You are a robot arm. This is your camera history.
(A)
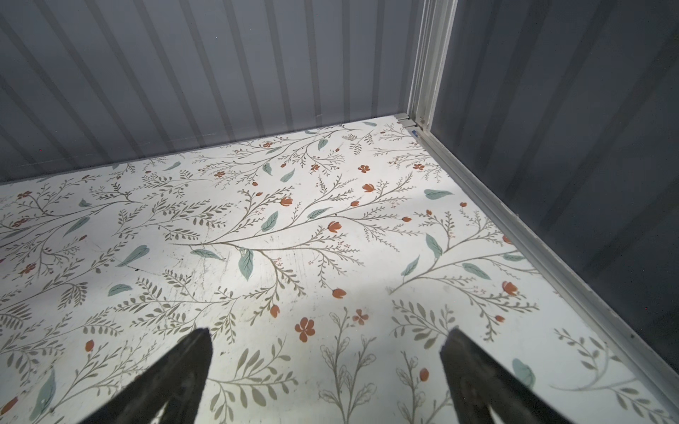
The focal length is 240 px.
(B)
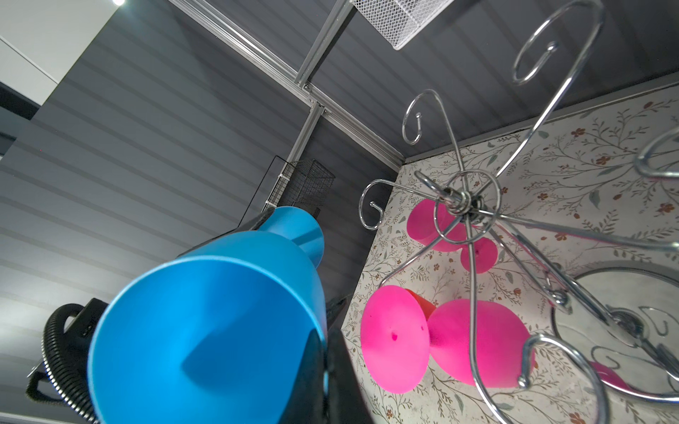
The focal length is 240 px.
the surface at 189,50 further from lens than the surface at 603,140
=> yes
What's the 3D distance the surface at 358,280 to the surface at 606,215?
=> 0.648 m
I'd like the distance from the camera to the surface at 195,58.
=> 0.685 m
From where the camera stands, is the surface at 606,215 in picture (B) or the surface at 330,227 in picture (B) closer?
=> the surface at 606,215 in picture (B)
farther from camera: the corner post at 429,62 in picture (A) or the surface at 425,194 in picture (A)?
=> the corner post at 429,62 in picture (A)
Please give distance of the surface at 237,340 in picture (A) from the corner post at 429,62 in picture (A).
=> 0.475 m
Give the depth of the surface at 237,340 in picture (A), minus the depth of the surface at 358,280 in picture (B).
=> -0.682 m
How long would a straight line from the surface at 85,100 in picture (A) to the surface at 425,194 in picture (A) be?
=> 0.527 m
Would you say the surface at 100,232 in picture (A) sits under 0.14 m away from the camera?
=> no
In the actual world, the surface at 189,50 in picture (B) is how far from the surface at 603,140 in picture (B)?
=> 0.954 m
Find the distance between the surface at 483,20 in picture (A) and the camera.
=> 0.310 m
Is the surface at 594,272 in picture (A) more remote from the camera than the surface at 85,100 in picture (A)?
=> no
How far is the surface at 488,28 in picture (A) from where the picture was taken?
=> 0.306 m
